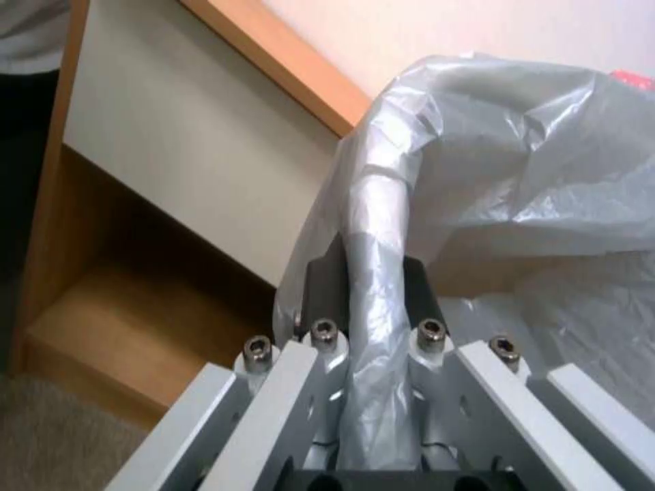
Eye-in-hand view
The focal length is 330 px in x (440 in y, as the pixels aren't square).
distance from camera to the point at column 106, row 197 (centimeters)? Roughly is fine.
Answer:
About 45 cm.
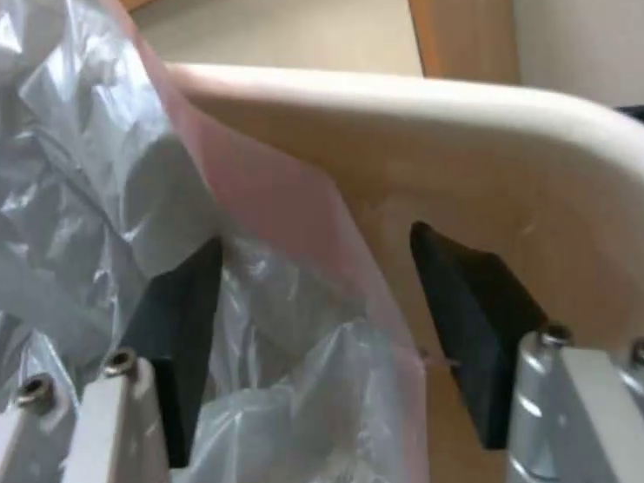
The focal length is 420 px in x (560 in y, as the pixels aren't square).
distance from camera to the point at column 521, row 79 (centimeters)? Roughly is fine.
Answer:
About 65 cm.
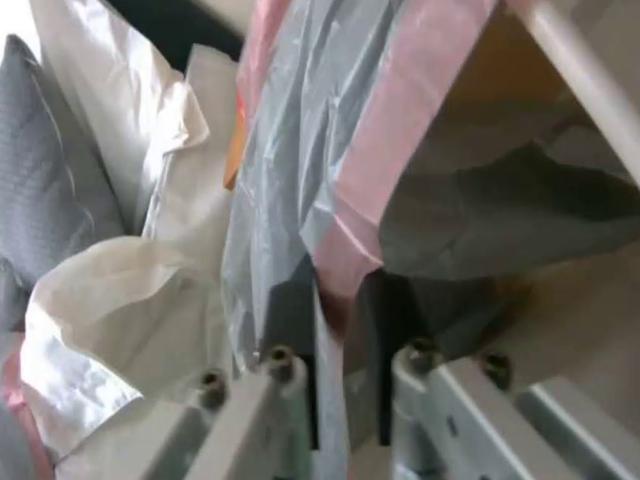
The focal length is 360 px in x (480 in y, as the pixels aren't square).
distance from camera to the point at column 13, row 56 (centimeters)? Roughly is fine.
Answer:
About 56 cm.
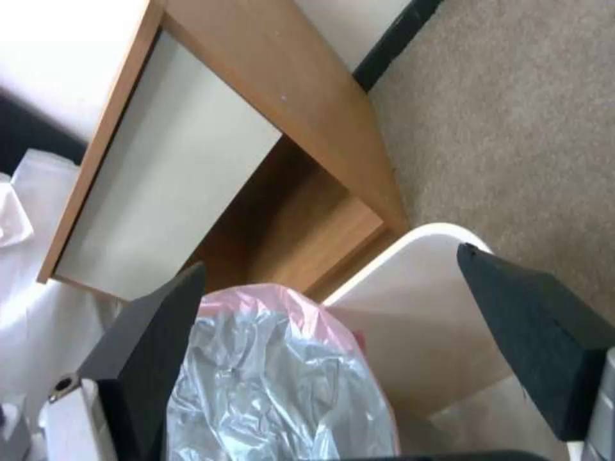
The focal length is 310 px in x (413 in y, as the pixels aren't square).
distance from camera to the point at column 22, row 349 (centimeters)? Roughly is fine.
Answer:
About 45 cm.
